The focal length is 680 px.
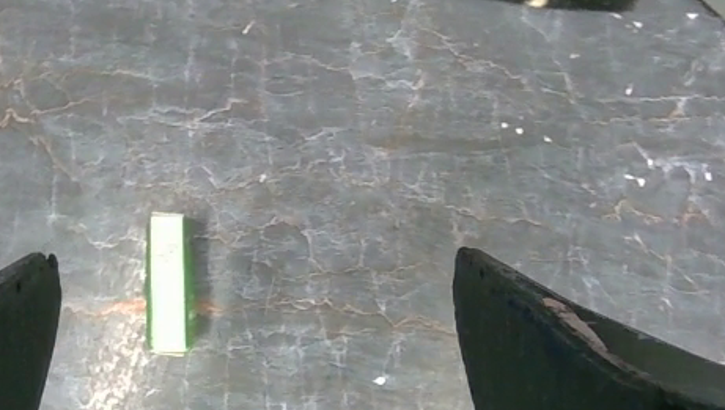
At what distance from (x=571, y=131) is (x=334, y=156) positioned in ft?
0.37

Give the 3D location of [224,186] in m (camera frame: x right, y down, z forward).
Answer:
(-0.065, -0.009, 0.312)

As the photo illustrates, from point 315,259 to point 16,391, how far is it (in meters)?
0.20

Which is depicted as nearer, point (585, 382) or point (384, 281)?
point (585, 382)

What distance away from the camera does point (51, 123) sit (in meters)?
0.30

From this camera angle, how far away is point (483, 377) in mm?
135

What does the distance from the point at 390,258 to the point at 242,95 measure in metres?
0.10

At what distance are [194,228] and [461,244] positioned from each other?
0.406 feet

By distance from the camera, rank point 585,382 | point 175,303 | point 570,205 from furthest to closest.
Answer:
point 570,205 > point 175,303 > point 585,382

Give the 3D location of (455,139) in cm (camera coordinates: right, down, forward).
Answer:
(4.2, -3.1, 32.7)

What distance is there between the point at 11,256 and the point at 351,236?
0.16 metres

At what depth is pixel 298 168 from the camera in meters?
0.32

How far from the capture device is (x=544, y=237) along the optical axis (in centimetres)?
32.9

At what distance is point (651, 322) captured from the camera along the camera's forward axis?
13.12 inches

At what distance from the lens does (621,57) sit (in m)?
0.34

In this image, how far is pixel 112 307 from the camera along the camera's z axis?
30.2 centimetres

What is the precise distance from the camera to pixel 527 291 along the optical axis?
120mm

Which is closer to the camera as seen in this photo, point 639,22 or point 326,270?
point 326,270

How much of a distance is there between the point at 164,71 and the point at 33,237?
99 mm

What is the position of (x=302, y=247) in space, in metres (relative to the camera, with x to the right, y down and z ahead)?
(-0.029, 0.020, 0.315)

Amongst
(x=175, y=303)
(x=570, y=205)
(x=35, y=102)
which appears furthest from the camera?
(x=570, y=205)

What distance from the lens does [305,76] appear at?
320mm

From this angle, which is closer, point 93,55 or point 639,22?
point 93,55
